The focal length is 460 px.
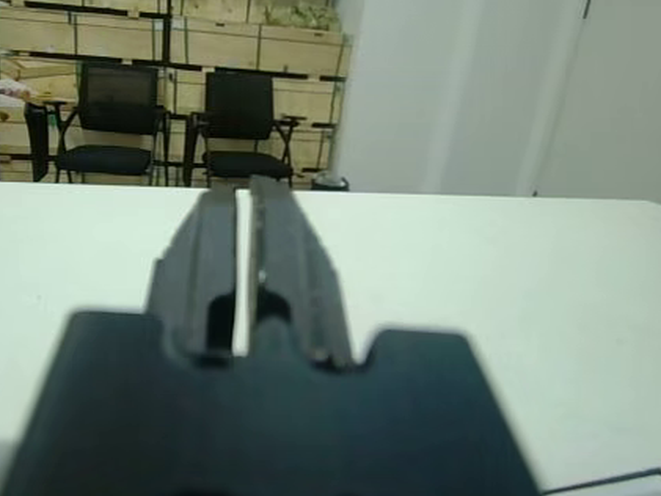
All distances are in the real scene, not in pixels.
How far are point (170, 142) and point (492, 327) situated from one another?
2.37 meters

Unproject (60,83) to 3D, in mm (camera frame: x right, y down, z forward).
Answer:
(-1444, -891, 2262)

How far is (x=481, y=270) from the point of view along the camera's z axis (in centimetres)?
48.7

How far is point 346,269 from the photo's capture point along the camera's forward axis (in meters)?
0.44

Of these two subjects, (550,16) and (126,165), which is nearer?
(126,165)

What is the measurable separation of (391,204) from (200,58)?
2091 millimetres

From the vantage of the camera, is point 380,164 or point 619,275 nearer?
point 619,275

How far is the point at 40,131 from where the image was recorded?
6.292 ft

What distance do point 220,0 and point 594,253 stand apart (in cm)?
234.0

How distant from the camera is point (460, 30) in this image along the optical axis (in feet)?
8.55

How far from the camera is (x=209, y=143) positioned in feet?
8.16

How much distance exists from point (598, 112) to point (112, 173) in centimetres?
246.4

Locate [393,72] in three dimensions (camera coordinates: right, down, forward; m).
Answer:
(0.332, -0.947, 2.592)

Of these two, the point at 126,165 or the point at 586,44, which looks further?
the point at 586,44

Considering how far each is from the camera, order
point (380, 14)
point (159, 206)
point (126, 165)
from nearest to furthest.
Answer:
point (159, 206) → point (126, 165) → point (380, 14)

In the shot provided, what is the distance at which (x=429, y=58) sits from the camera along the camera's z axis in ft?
8.59

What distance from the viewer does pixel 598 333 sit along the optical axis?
0.40 m

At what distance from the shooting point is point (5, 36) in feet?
7.00

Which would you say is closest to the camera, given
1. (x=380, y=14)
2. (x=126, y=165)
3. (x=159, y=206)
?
(x=159, y=206)

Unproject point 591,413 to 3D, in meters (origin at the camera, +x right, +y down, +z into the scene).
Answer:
(0.143, 0.093, 0.295)

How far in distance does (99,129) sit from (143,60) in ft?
1.46

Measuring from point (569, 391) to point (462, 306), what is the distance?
0.344 feet

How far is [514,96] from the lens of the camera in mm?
2821
